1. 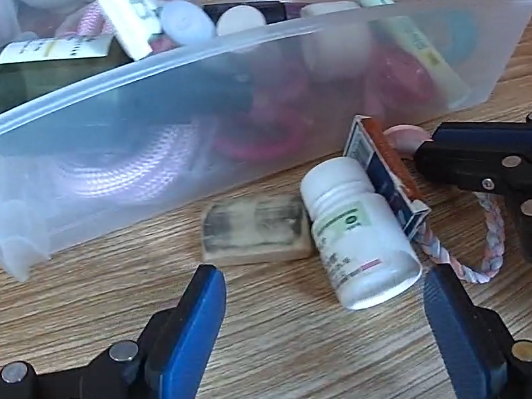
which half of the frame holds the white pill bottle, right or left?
right
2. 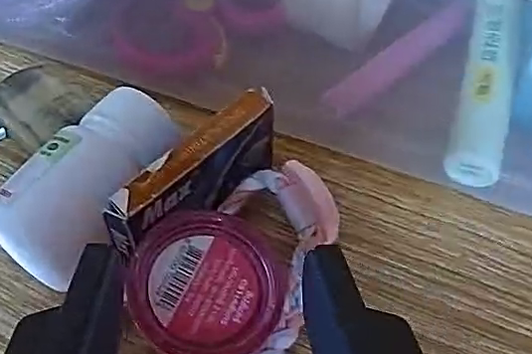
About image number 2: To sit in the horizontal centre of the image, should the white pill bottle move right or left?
right
